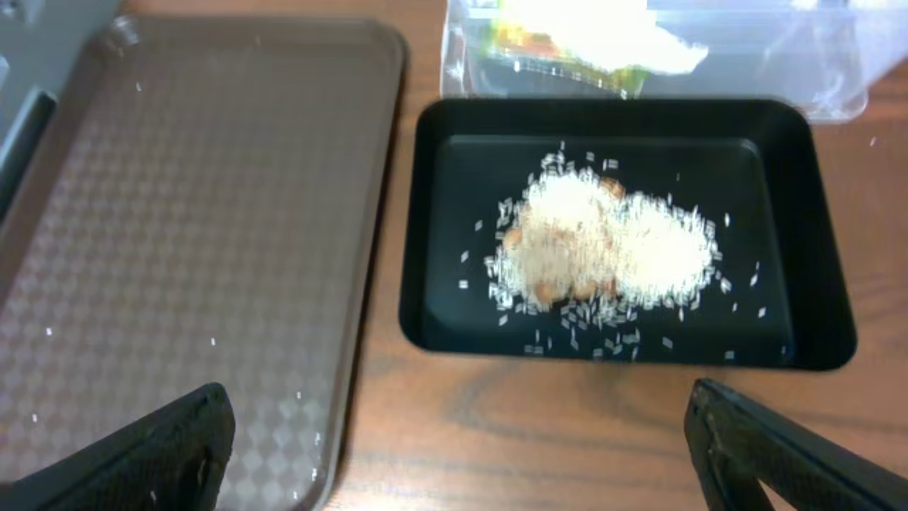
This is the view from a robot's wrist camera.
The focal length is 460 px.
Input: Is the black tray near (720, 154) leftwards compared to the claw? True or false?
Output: false
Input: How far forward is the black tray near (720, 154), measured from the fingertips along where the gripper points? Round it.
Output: about 11 inches
